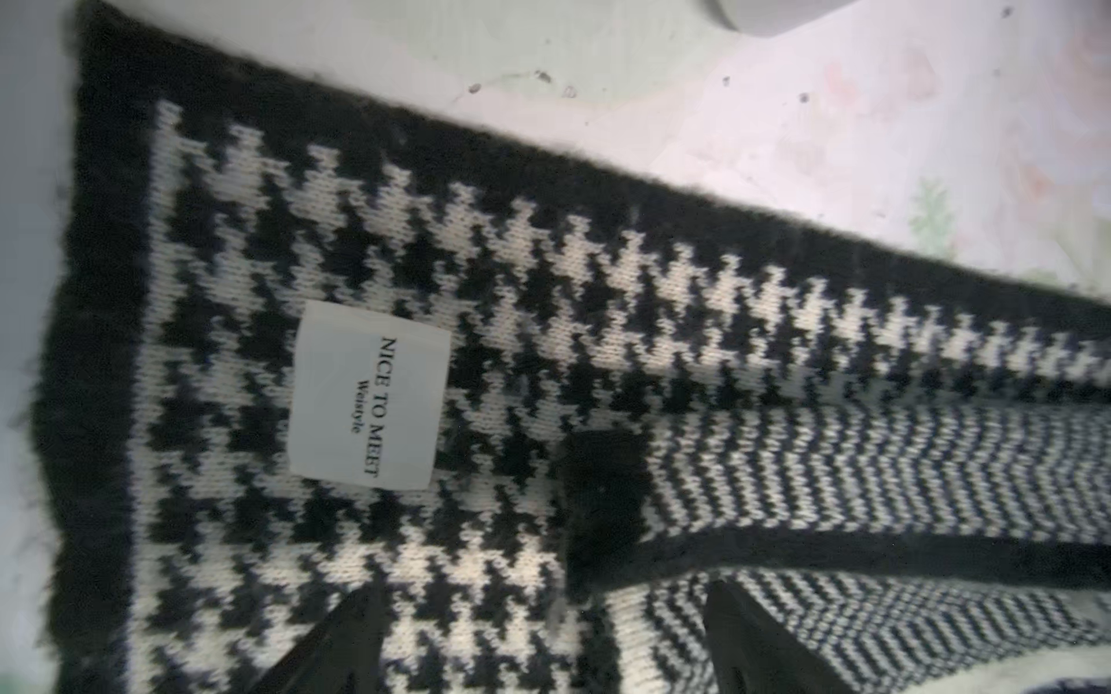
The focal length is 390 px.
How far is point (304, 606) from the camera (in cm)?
11.8
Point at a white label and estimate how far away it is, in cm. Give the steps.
Position in the image: (368, 360)
Endpoints: (352, 483), (378, 313)
Size in pixels = sqrt((378 - 352)**2 + (483 - 313)**2) = 172 px
True size ~ 4.8 cm
Depth = focal length * true size / size in pixels = 390 * 4.8 / 172 = 10.9 cm
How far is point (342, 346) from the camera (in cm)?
11.1
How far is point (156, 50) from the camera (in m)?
0.095
